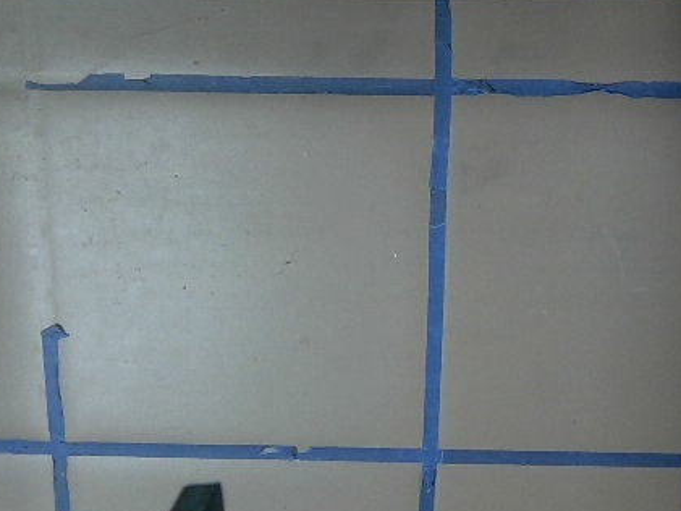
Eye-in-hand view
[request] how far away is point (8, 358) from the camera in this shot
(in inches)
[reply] The range from the camera to point (8, 358) is 20.0 in.
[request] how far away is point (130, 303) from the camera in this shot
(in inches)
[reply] The range from the camera to point (130, 303) is 19.3 in.
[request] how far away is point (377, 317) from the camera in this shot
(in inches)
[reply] The range from the camera to point (377, 317) is 18.9 in.
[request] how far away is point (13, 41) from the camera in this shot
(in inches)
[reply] The range from the camera to point (13, 41) is 18.0 in.
